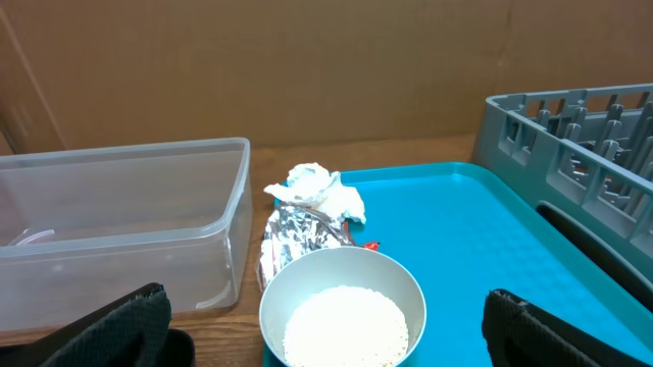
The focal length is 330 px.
How far are the pincers' tips from the foil wrapper near (302, 230) (millimetres)? Number only. 232
